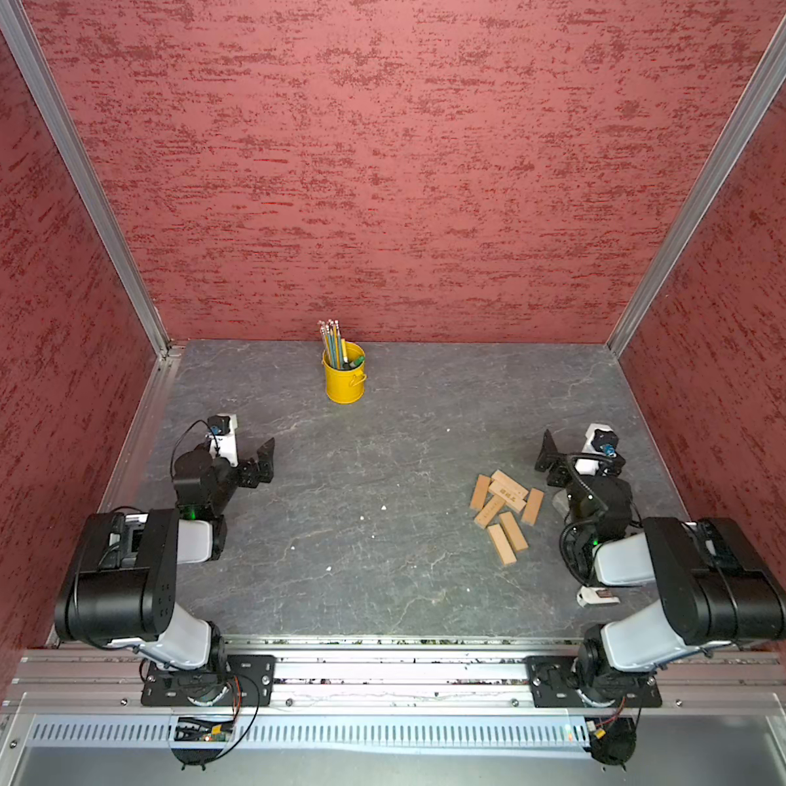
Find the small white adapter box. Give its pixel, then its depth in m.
(587, 595), 0.823 m
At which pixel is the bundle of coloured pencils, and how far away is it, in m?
(337, 352), 1.053 m
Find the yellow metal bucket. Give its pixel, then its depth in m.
(344, 385), 1.063 m
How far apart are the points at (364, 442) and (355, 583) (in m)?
0.302
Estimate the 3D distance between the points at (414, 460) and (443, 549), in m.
0.200
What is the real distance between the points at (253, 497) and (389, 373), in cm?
44.0
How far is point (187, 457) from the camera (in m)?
0.746
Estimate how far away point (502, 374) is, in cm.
118.4
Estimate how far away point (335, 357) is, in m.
1.058
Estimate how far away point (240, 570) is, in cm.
86.9
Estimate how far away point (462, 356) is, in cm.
121.9
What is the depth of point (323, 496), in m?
0.966
